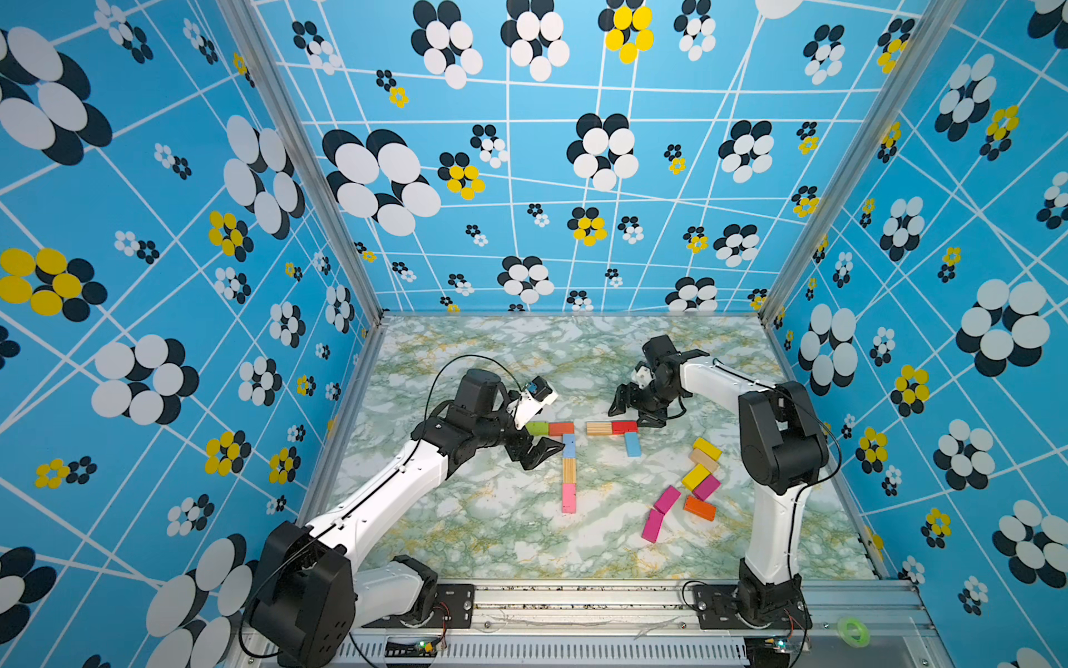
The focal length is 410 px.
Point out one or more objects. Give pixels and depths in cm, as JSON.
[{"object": "pink block", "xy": [568, 491], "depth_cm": 88.5}, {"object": "natural wood block", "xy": [594, 428], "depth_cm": 98.1}, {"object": "orange block", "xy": [708, 511], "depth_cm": 86.3}, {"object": "natural wood block", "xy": [706, 461], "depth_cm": 91.9}]
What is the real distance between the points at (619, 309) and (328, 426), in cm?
86.9
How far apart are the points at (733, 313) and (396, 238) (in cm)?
98.3
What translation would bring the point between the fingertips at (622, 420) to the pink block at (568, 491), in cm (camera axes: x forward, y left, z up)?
-9.8, 13.4, -13.9
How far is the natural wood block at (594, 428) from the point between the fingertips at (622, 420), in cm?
6.9
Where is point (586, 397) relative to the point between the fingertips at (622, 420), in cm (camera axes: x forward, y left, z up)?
6.0, 8.0, 4.7
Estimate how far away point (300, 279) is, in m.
0.910
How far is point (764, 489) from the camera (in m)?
0.576
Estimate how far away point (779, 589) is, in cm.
63.7
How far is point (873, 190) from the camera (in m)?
0.869
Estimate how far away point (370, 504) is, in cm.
47.5
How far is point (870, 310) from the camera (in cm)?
88.6
